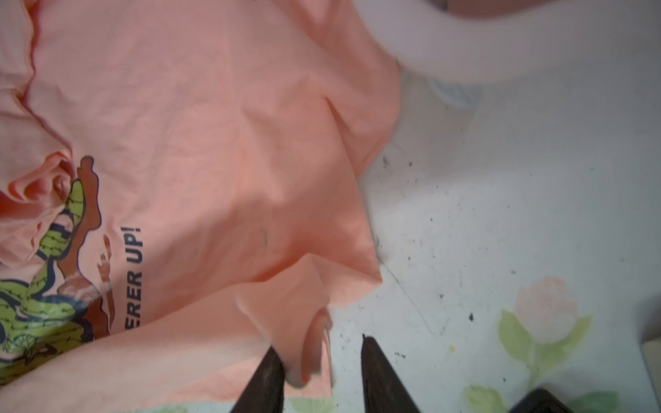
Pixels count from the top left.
TCP delta to the cloth at pixel [196, 124]: Left by 9.3 centimeters; up by 6.7 centimeters; forward by 12.2 centimeters.
the graphic at pixel [51, 319] L-R distance from jaws: Left by 22.9 centimeters.
axial distance tip to the graphic at pixel [51, 319]: 7.9 centimeters.
